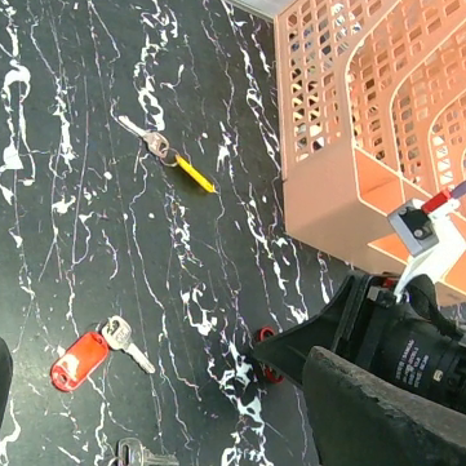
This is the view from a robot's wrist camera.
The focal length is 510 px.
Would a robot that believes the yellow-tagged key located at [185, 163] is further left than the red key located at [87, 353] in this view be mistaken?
Yes

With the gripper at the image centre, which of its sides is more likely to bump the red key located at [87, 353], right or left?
Left

